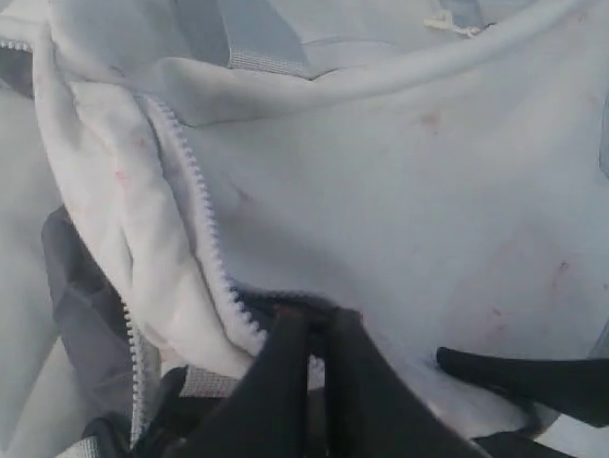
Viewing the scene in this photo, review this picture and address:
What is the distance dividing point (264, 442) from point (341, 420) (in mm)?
16

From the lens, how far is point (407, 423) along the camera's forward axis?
0.076 metres

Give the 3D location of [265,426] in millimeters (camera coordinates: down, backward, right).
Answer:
(27, -74, -5)

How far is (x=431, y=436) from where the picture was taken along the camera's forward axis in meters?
0.072

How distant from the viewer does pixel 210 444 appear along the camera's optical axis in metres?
0.070

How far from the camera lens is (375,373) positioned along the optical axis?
8.9 cm

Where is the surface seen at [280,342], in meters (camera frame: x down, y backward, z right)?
(0.021, -0.099, -0.004)

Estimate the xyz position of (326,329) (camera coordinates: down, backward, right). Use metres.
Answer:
(0.020, -0.106, 0.004)

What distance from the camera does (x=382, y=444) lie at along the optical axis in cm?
7.0

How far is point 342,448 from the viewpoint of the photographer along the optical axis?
0.079 metres

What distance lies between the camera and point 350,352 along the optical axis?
0.313 ft

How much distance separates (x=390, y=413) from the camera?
7.8 cm

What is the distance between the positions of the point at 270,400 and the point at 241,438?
11mm

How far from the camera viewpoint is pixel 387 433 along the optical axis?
0.239 feet
